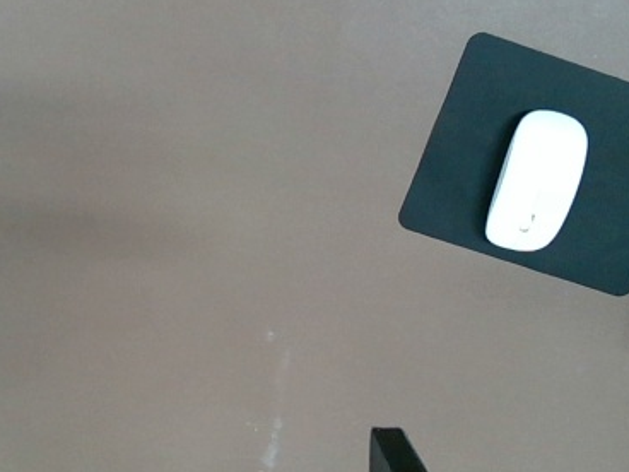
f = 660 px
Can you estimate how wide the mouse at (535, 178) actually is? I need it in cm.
6.0 centimeters

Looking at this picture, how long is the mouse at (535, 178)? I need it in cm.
11.1 centimeters

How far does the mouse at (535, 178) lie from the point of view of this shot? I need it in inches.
19.7 inches

